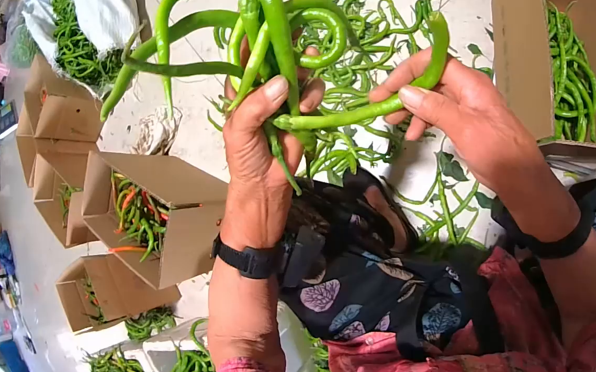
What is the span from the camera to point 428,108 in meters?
0.210

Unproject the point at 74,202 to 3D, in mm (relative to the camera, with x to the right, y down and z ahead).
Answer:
(-654, 66, 771)

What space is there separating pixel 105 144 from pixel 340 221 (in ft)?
3.893

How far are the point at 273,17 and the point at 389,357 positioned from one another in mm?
406

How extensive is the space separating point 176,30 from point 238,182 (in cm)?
14.0

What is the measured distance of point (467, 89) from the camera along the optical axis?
19.2 cm

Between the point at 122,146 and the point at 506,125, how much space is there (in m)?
1.290

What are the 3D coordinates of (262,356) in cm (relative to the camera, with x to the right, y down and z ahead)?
(-4.4, 18.7, 31.9)

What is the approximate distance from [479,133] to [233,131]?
0.177 meters

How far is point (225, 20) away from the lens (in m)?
0.223

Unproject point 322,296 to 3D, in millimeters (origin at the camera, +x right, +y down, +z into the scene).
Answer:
(30, 147, 408)

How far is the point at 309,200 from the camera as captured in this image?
16.22 inches

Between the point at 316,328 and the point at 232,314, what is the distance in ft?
0.552

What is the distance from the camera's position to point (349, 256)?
41.2 centimetres

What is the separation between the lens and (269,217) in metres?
0.307

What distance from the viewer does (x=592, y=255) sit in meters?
0.187

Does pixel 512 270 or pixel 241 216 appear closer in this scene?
pixel 241 216

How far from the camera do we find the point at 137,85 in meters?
1.090

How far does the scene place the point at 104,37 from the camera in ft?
3.037
